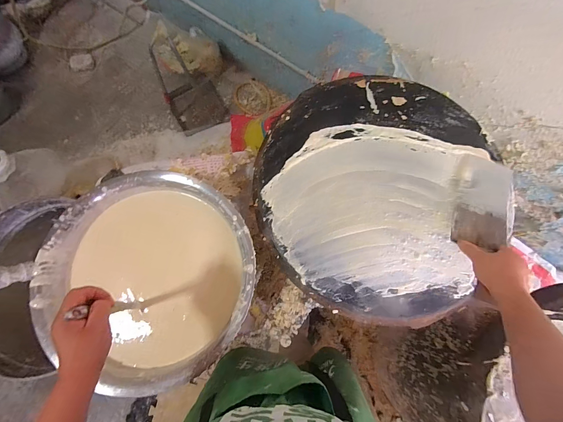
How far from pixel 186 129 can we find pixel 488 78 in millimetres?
1382

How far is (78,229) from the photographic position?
0.648 m

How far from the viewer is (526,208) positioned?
1.121 meters

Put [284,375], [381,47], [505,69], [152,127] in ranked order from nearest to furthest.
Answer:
[284,375]
[505,69]
[381,47]
[152,127]

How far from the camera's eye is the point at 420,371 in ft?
2.856

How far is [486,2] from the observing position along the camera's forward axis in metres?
0.672

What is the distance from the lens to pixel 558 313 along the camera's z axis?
60.3 centimetres

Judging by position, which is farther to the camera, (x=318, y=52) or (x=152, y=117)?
(x=152, y=117)

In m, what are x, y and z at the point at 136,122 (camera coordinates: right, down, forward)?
(-0.851, -0.521, 1.616)

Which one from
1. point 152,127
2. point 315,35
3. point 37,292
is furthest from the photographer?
point 152,127

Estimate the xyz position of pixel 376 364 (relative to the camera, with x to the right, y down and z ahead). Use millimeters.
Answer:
(434, 699, 1258)

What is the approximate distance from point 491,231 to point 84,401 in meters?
0.782

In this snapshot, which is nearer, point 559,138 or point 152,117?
point 559,138

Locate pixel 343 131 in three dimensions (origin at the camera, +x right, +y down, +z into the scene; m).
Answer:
(0.159, -0.203, 0.701)

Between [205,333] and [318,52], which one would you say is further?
[318,52]

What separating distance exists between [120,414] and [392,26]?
1.827 metres

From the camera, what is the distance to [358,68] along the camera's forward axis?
108.4 cm

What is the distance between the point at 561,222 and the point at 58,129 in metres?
2.463

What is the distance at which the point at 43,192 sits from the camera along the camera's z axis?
3.927 feet

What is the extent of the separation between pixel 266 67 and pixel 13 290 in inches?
57.92

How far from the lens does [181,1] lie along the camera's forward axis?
1.484 meters

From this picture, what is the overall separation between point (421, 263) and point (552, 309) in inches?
12.13

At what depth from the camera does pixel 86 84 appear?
5.486ft
